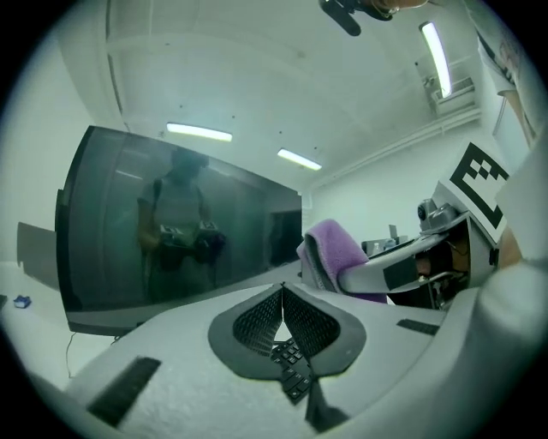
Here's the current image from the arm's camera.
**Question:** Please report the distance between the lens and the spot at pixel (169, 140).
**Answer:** Roughly 2355 mm

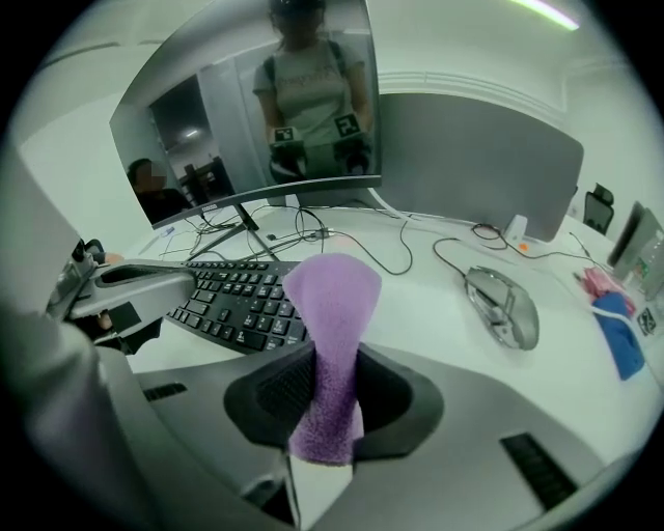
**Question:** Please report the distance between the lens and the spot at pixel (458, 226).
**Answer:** Roughly 276 mm

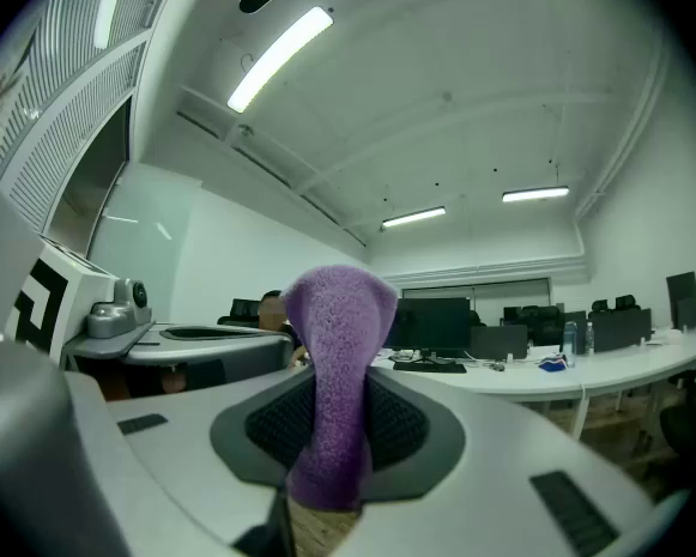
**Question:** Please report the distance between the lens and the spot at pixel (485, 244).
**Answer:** Roughly 3427 mm

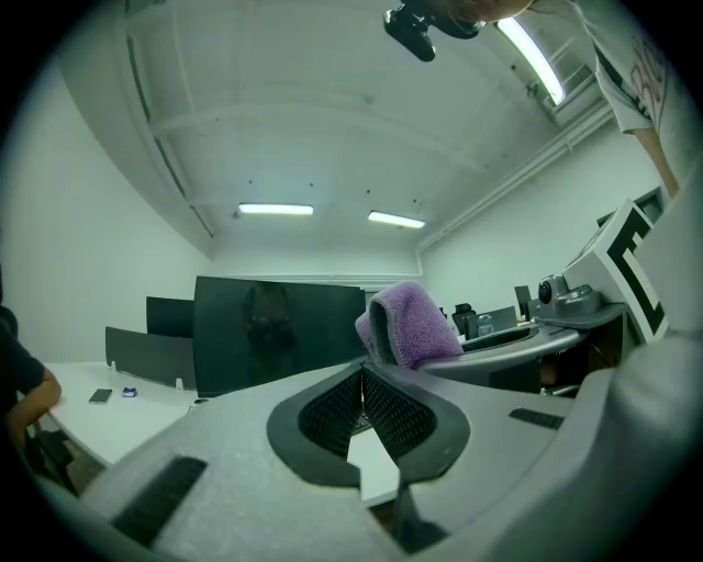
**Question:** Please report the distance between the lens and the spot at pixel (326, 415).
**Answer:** Roughly 70 mm

